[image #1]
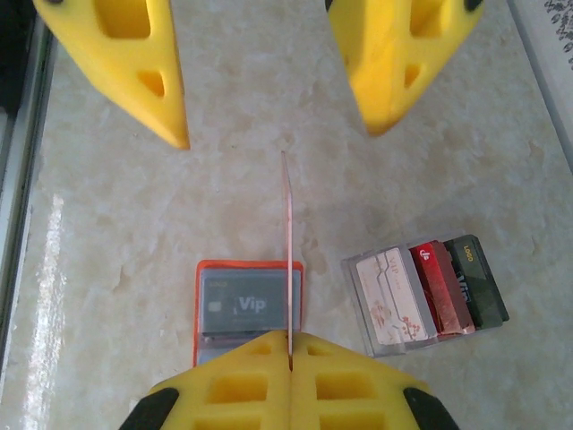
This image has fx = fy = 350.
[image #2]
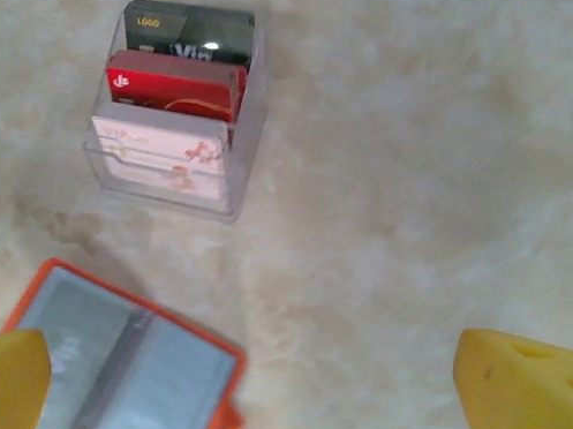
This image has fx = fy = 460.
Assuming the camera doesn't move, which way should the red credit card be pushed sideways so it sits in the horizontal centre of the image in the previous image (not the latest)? left
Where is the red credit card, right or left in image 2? left
